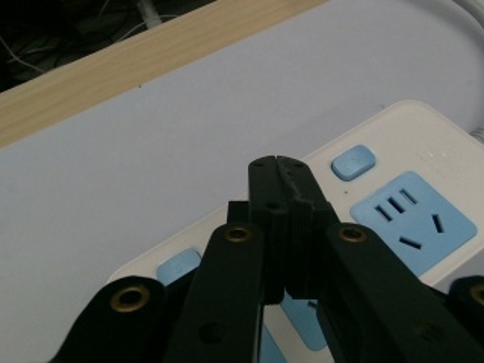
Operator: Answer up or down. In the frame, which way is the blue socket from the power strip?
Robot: down
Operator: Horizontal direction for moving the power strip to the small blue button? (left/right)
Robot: left
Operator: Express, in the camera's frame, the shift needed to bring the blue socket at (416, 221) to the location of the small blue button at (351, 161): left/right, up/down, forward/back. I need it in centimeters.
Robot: left by 2.0cm, then up by 2.4cm, then forward by 1.6cm
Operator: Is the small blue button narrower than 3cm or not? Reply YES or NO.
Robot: YES
